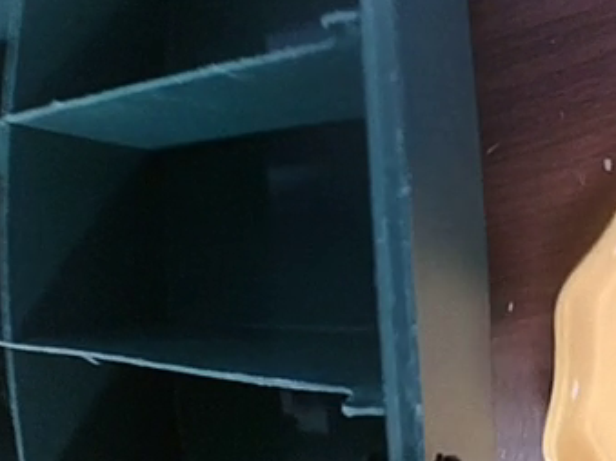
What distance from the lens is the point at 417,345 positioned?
84 millimetres

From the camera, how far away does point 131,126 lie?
0.173m

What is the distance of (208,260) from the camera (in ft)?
0.702

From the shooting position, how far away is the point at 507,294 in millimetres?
202

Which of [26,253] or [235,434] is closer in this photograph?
[26,253]

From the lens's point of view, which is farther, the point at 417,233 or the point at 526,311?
the point at 526,311

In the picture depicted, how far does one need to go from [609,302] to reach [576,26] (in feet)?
0.313

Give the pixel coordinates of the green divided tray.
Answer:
(415, 84)

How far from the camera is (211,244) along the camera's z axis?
0.700 ft

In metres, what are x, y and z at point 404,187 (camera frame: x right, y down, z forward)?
(0.013, -0.006, 0.082)

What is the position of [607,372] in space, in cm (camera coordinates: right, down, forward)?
(9.4, 4.8, 17.9)

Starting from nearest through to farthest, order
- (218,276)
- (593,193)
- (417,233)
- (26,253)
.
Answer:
(417,233)
(26,253)
(593,193)
(218,276)

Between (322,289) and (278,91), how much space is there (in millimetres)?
76

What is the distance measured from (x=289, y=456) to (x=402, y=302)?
0.137m

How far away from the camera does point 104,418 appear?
18.1 centimetres

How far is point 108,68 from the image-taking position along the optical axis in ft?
0.632

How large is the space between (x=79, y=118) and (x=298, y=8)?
0.081m

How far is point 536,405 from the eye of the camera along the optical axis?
0.200m
